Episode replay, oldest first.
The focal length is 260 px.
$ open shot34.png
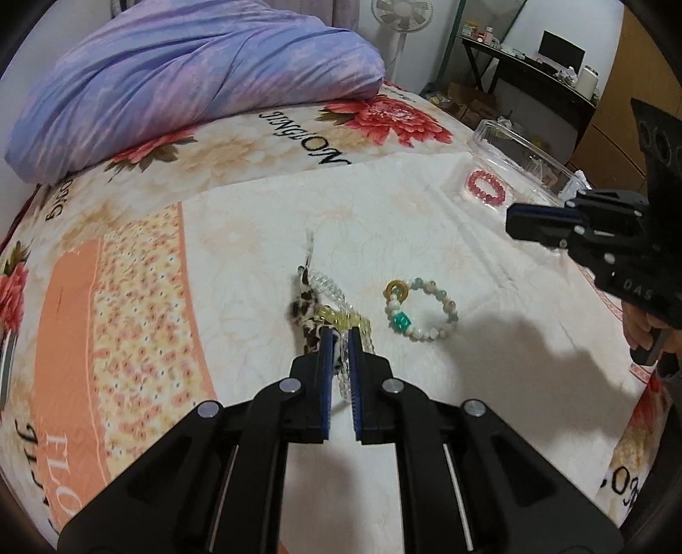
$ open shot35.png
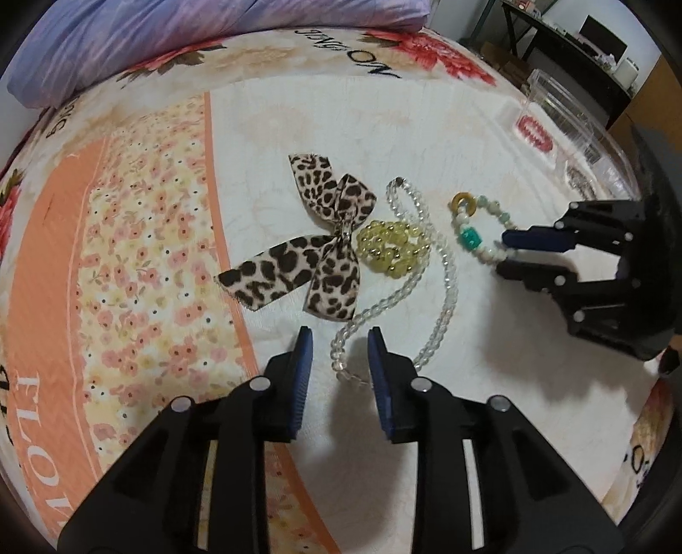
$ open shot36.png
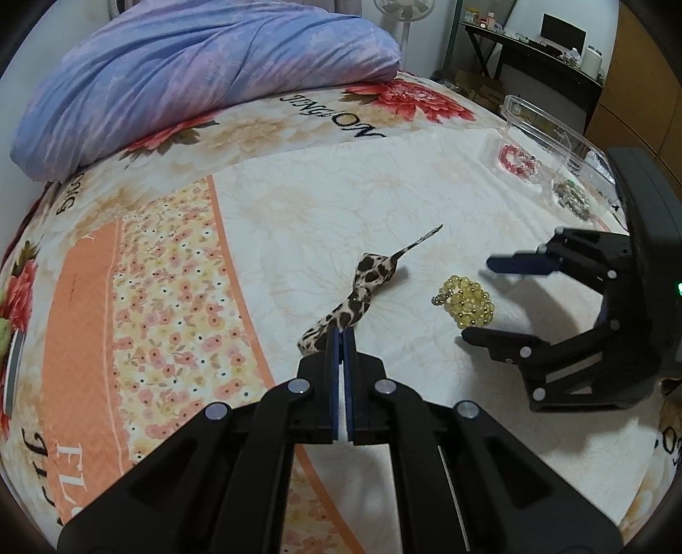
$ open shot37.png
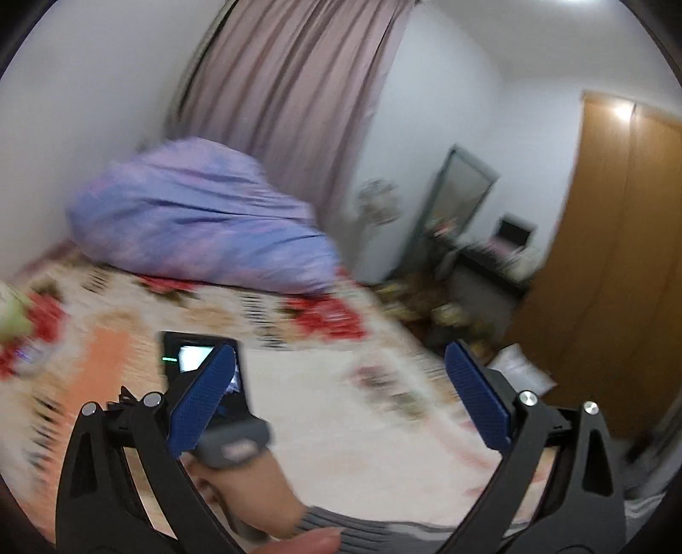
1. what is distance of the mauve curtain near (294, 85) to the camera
It's about 131 centimetres away.
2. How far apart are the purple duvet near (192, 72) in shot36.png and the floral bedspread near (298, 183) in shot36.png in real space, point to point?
~34 centimetres
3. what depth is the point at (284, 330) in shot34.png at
The camera is 19 centimetres from the point at (284, 330) in shot34.png.
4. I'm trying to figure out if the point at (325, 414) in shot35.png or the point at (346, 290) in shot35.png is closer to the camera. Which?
The point at (325, 414) in shot35.png sits closer.
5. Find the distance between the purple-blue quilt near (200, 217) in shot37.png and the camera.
Roughly 66 centimetres.
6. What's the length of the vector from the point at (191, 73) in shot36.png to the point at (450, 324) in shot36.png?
Estimated: 52 centimetres.
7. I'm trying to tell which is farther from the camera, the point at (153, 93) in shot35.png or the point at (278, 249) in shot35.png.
The point at (153, 93) in shot35.png, by depth.
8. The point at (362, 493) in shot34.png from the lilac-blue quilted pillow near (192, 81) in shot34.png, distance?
About 59 centimetres.
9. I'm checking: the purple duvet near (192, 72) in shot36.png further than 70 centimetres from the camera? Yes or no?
no
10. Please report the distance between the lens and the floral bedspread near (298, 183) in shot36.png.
Approximately 23 centimetres.
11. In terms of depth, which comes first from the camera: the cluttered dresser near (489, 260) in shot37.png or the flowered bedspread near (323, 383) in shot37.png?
The flowered bedspread, it seems.
